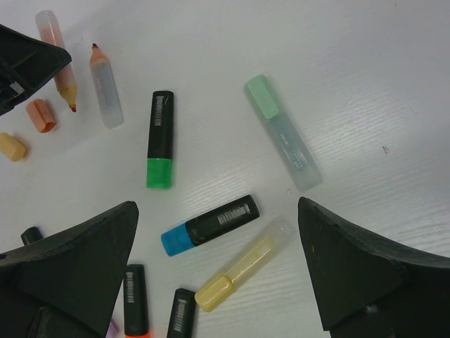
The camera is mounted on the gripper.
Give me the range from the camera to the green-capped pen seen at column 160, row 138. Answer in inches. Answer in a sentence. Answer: The green-capped pen seen at column 160, row 138 has a depth from the camera of 11.5 in.
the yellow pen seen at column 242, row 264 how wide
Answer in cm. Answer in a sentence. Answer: A gripper closing on the yellow pen seen at column 242, row 264 needs an opening of about 2.4 cm.
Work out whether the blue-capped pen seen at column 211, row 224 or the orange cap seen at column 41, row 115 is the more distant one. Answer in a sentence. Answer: Comparing the blue-capped pen seen at column 211, row 224 with the orange cap seen at column 41, row 115, the object at greater depth is the orange cap.
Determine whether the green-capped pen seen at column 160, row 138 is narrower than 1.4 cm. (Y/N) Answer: N
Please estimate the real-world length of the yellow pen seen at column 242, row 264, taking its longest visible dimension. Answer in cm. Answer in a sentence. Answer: At full length, the yellow pen seen at column 242, row 264 measures close to 12.0 cm.
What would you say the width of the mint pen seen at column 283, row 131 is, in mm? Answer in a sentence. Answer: The real-world width of the mint pen seen at column 283, row 131 is close to 22 mm.
